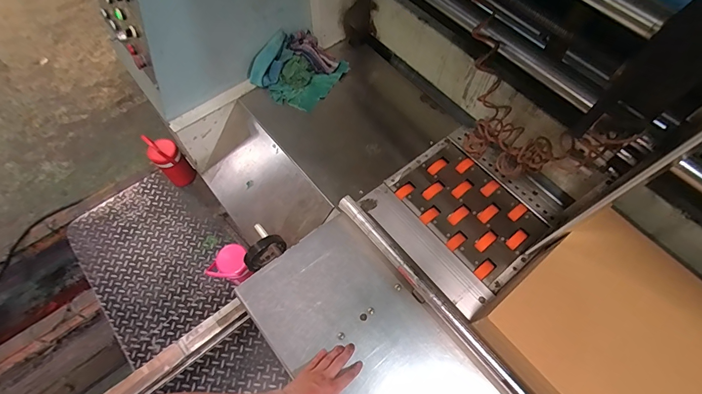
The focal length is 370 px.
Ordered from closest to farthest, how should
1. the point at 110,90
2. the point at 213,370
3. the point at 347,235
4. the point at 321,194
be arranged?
the point at 347,235
the point at 321,194
the point at 213,370
the point at 110,90

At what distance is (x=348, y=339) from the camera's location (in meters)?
0.735

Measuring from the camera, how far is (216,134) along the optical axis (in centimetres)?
124.2

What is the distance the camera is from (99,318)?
173.8 cm

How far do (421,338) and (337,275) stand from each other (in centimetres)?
21.5

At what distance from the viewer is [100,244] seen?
5.373ft

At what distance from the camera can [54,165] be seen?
2269 millimetres

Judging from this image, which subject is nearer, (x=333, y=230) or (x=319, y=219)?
(x=333, y=230)

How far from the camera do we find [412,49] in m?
1.190

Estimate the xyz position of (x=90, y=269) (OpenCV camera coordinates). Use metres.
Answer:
(-1.123, 0.313, 1.592)

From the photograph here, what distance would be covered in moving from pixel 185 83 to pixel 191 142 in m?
0.201

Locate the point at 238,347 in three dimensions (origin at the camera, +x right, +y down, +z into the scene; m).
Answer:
(-0.428, 0.574, 1.403)

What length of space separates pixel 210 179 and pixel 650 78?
1.234 meters

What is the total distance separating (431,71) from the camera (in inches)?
45.99

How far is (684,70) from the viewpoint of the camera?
63.3 centimetres

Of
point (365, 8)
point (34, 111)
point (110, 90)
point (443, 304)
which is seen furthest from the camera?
point (110, 90)

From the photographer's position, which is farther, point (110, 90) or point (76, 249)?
point (110, 90)

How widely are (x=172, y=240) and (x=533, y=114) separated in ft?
4.824

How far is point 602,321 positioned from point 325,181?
2.397 ft

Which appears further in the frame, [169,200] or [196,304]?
[169,200]

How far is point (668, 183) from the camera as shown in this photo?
0.799 metres

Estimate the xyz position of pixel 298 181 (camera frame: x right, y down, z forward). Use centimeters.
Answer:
(-15.4, -4.7, 107.7)

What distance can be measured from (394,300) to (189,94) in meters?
0.865
